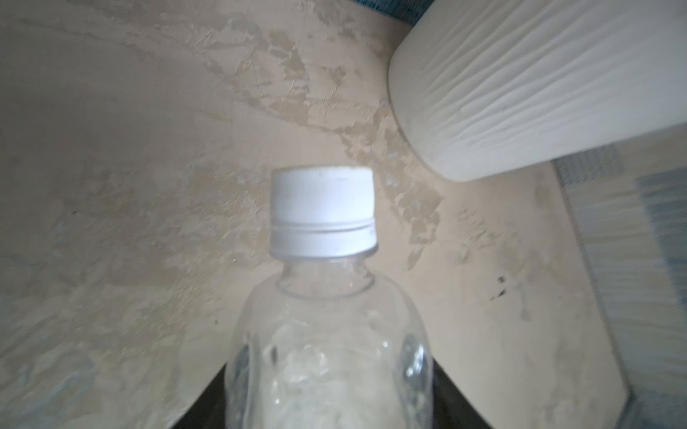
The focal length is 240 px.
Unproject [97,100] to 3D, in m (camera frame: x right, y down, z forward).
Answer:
(-0.162, -0.070, 0.166)

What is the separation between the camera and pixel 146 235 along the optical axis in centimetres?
16.2

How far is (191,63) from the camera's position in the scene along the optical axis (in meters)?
0.202

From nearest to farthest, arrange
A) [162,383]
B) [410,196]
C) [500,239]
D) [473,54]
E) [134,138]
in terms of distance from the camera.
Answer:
[162,383]
[134,138]
[473,54]
[410,196]
[500,239]

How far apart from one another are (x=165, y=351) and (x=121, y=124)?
0.148 m

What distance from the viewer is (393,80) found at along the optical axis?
30.3 centimetres

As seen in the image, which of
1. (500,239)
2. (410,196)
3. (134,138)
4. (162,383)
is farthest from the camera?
(500,239)

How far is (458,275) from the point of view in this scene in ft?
1.000

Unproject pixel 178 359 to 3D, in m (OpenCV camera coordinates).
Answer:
(-0.100, 0.092, 0.156)

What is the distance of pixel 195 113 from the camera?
195 mm

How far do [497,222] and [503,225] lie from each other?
0.017 metres

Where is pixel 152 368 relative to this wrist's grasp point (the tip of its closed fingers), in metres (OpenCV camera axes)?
(-0.112, 0.043, 0.054)

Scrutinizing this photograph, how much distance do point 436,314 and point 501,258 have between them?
0.166 m

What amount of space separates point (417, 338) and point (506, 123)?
0.711 ft

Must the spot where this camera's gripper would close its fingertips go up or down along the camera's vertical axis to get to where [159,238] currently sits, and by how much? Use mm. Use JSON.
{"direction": "up", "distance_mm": 31}

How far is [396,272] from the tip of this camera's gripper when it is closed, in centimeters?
17.7

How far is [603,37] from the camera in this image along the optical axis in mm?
165

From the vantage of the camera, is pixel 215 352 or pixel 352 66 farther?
pixel 352 66

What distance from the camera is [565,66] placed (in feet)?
0.605

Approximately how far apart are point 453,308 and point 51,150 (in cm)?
37.9

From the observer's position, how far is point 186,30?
0.677ft

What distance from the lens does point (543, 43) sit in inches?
7.26

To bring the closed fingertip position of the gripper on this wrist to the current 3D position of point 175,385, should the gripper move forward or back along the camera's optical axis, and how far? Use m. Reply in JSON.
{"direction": "forward", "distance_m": 0.057}

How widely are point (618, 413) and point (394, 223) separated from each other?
576 millimetres

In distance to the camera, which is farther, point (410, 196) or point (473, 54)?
point (410, 196)

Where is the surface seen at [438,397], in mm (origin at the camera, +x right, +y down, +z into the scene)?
(28, 47, 63)

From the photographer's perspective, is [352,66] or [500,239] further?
[500,239]
